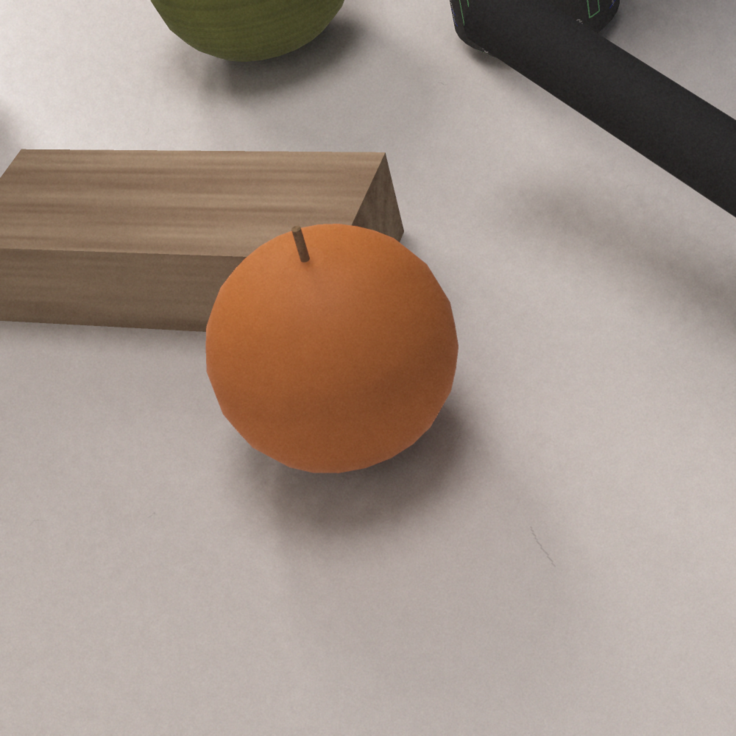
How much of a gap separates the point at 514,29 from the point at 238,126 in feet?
0.50

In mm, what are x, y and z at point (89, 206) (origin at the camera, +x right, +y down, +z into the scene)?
(-89, -52, 490)

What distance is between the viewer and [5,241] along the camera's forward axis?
485mm

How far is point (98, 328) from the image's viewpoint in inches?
19.49

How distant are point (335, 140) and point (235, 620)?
212mm

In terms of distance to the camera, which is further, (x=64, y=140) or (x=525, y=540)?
(x=64, y=140)

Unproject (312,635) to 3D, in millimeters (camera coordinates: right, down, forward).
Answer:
(-14, 68, 386)

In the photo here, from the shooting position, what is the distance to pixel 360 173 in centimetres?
47.3

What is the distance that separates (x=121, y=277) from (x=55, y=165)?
0.06 metres

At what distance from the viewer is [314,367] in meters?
0.38

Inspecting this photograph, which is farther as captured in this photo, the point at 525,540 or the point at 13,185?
the point at 13,185

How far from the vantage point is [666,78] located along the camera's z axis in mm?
424

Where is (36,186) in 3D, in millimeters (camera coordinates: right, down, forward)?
(-110, -60, 505)

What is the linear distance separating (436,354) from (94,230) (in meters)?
0.14

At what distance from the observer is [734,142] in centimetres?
40.3

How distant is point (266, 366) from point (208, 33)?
21.9 cm

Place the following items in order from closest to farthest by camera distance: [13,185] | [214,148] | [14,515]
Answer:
[14,515] < [13,185] < [214,148]

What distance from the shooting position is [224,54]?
0.58m

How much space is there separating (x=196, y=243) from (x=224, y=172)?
3.6cm

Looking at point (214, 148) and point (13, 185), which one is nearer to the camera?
point (13, 185)

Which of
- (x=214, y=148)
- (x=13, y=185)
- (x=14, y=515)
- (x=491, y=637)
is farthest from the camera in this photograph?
(x=214, y=148)

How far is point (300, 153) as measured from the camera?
19.18 inches

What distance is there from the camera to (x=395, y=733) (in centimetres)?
36.0
